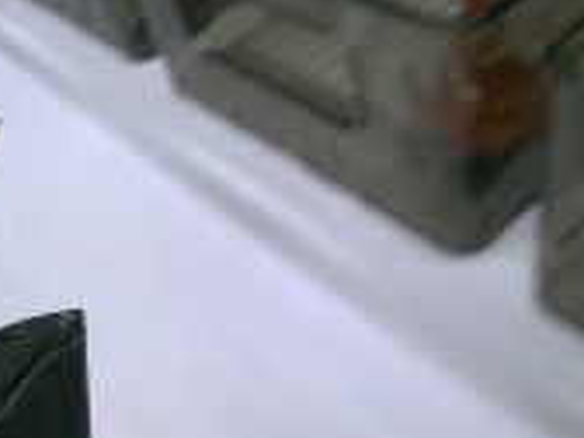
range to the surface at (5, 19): 38 cm
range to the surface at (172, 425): 20 cm
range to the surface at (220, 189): 26 cm
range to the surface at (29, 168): 29 cm
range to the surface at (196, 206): 25 cm
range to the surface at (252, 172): 26 cm
